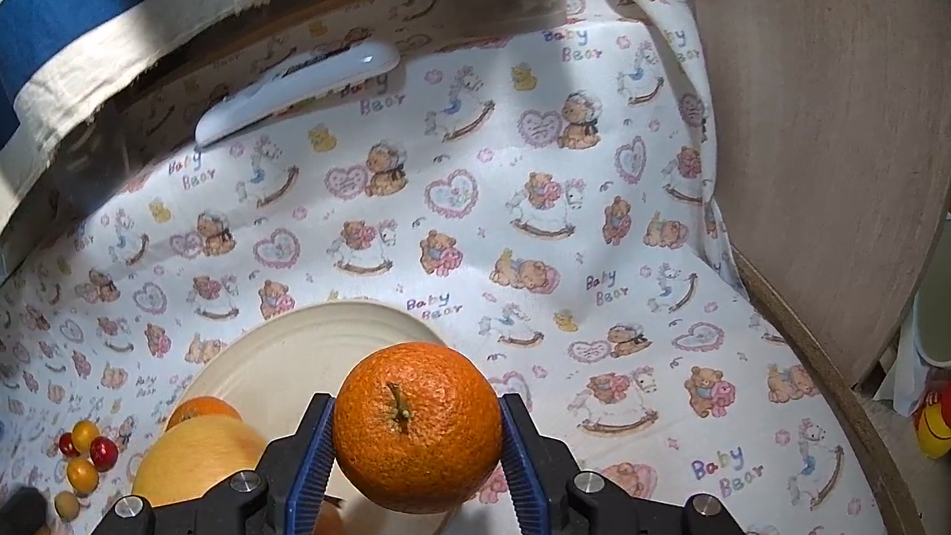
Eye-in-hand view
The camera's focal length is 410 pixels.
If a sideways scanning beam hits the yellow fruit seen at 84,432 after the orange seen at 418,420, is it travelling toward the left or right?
Left

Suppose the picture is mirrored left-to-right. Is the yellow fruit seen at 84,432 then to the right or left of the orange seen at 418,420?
Right

